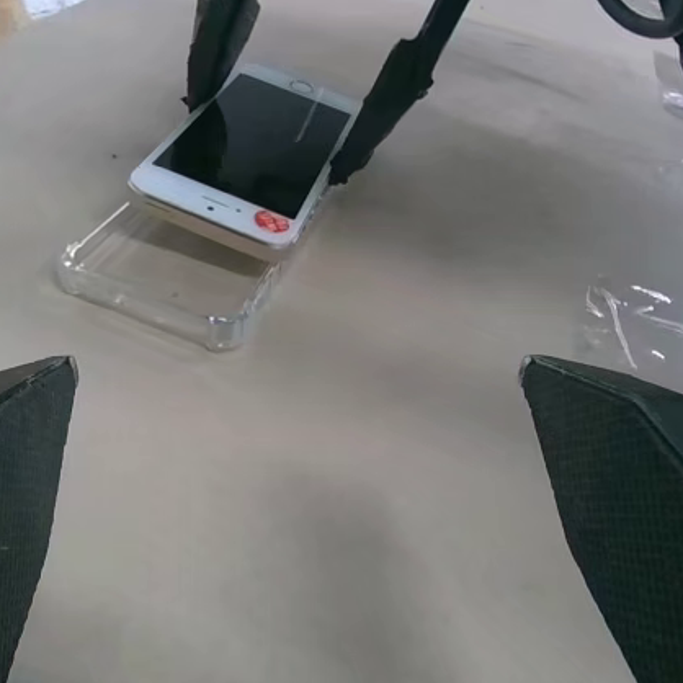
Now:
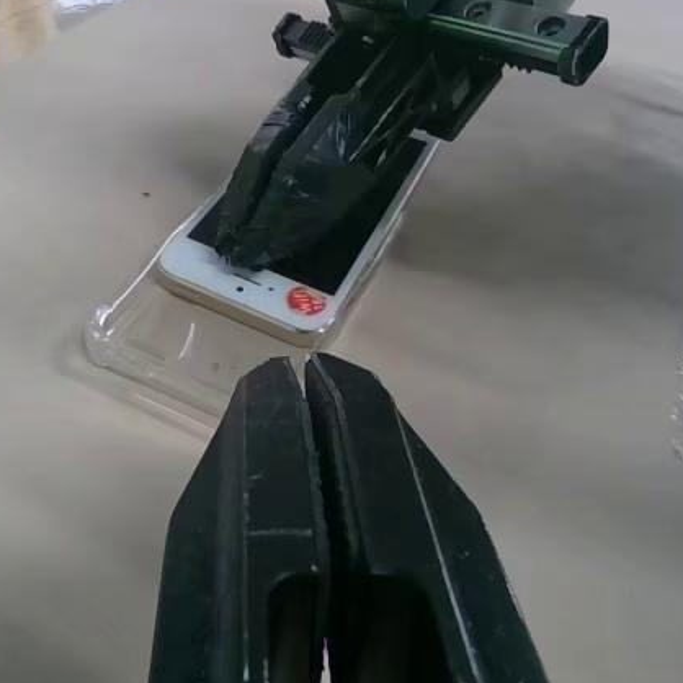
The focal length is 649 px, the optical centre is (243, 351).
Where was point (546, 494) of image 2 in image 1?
[465, 395]
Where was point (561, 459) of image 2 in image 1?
[479, 370]
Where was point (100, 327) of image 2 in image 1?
[71, 258]
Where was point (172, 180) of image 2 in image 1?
[138, 147]
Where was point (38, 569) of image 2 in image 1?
hidden
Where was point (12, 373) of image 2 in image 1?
out of view
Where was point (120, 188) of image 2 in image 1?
[89, 153]
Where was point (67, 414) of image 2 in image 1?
[42, 329]
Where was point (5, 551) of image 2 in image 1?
out of view
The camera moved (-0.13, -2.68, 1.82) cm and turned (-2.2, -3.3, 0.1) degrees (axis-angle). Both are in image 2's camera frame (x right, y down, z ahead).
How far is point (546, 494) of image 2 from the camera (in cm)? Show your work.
Same point in image 1: (465, 395)
Lens distortion: small
Corrected for the turn = (465, 395) rotated by (2.2, 3.3, -0.1) degrees = (507, 370)
Shift in y = 370 - 494 = -124 px
Pixels from centre = 370 - 351 = 19 px
Depth = (focal length * move down - pixels from centre * move ahead) / shift = (649 * (-2.68) - 19 * 1.82) / (-124) = (-1739.32 - 34.58) / (-124) = -1773.9 / (-124) = 14.3 cm
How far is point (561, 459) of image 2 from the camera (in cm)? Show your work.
Same point in image 1: (479, 370)
Lens distortion: small
Corrected for the turn = (479, 370) rotated by (2.2, 3.3, -0.1) degrees = (522, 345)
Shift in y = 345 - 459 = -114 px
Pixels from centre = 345 - 351 = -6 px
Depth = (focal length * move down - pixels from centre * move ahead) / shift = (649 * (-2.68) - (-6) * 1.82) / (-114) = (-1739.32 - (-10.92)) / (-114) = -1728.4 / (-114) = 15.2 cm
